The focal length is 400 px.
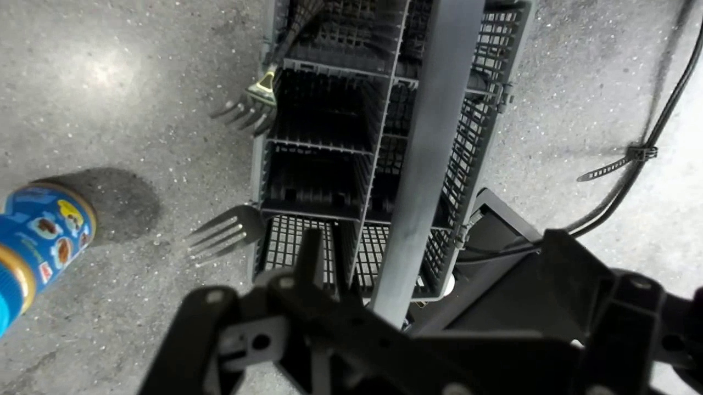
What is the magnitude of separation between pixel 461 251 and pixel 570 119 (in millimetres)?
173

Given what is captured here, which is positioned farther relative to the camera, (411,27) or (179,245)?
(179,245)

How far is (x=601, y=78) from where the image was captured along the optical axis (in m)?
0.373

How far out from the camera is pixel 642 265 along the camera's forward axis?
0.479 m

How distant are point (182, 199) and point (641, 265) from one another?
1.703 feet

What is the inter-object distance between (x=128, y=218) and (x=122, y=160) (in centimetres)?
5.8

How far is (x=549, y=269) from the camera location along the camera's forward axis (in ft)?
0.515

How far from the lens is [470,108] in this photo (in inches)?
11.23

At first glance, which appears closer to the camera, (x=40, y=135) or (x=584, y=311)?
(x=584, y=311)

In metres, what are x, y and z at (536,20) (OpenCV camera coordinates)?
(0.155, -0.152, 0.344)

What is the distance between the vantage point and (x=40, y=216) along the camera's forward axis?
312 mm

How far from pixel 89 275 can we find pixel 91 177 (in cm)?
10.9

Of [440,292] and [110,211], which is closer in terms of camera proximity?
[440,292]

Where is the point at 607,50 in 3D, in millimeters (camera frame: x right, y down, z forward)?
(227, -133, 362)

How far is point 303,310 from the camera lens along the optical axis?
10.3 centimetres

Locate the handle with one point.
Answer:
[433, 137]

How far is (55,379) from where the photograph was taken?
459mm

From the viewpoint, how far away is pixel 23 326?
42.1cm

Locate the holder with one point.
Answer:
(329,146)
